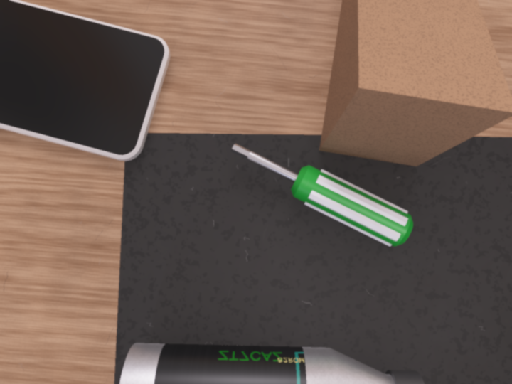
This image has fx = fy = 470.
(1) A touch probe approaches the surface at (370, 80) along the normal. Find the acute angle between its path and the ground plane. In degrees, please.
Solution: 56°.
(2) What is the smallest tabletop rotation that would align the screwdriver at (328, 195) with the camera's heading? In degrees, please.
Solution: 64°.
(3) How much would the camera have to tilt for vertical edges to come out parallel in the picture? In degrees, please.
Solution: 83°.
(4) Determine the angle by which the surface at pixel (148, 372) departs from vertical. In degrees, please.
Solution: 50°.
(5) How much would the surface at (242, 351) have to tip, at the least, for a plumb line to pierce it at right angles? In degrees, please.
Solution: 75°.
